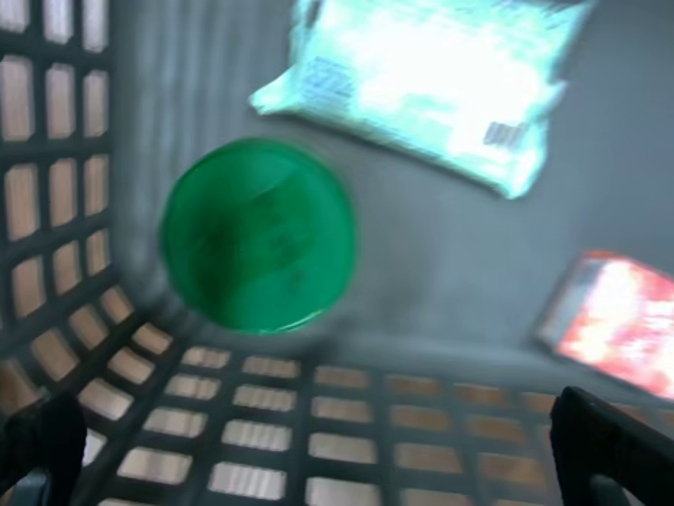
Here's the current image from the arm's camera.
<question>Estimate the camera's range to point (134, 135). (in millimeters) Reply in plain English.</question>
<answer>Somewhere near 215 mm.</answer>
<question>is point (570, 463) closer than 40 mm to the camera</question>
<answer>no</answer>
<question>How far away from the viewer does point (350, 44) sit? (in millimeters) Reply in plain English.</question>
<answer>180 mm.</answer>
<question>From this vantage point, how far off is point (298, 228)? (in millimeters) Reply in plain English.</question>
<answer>It's about 153 mm away.</answer>
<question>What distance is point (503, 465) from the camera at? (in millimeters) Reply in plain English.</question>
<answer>About 194 mm from the camera.</answer>
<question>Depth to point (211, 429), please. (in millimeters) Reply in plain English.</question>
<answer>About 190 mm.</answer>
